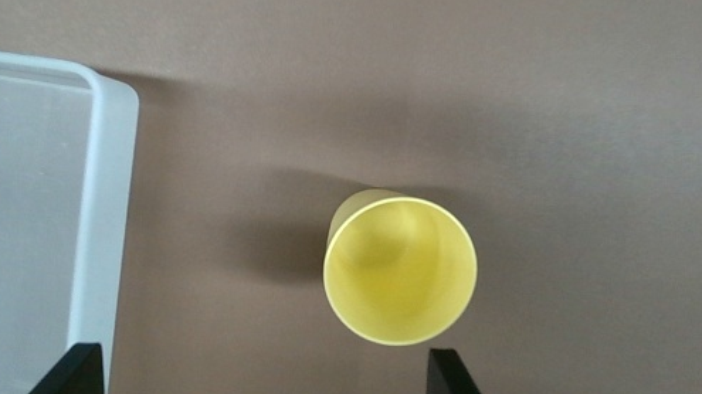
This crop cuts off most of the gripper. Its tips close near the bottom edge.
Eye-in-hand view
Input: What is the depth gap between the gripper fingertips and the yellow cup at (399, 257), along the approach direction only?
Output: Approximately 0.188 metres.
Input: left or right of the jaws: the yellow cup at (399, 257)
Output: Right.
